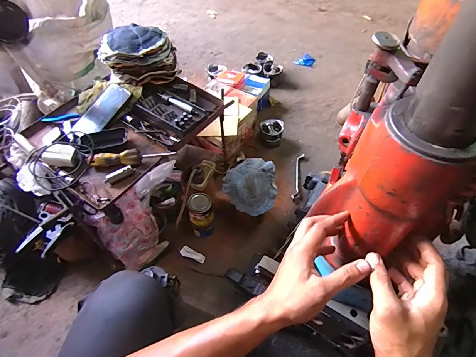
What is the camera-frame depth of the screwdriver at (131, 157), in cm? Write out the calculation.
Edge pixels: (87, 159), (173, 155)
Real span across the line of sight ≈ 19.9 cm
Span in the image = √((173 − 87)² + (159 − 155)²) = 86 px
Focal length ≈ 300 px
Distance from the camera = focal length × real span / span in the image = 300 × 19.9 / 86 = 69.4 cm
